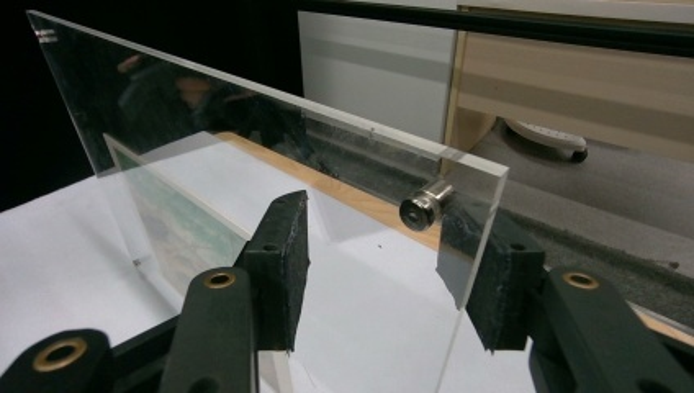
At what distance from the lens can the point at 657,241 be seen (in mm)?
1188

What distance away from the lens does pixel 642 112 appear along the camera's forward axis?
3.340ft

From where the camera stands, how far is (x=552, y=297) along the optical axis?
0.218ft

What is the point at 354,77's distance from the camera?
150.6cm

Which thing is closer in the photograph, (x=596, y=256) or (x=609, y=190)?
(x=596, y=256)

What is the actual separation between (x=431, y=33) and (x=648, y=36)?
0.694 meters

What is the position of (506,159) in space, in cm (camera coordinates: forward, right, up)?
(161.8, 73.0, 16.6)

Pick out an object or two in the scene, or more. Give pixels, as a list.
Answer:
- corner standoff (426, 203)

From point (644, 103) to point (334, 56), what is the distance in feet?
3.515

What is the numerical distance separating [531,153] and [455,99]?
56.5cm

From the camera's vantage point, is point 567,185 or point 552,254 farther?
point 567,185

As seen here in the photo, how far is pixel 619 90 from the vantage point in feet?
3.359

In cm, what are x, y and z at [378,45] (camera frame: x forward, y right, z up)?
(136.6, 12.5, 58.1)

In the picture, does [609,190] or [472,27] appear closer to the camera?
[472,27]

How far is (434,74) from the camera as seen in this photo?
1318mm

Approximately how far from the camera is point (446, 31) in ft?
3.987

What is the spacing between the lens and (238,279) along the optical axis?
6.8 cm

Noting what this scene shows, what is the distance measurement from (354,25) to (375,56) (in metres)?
0.142
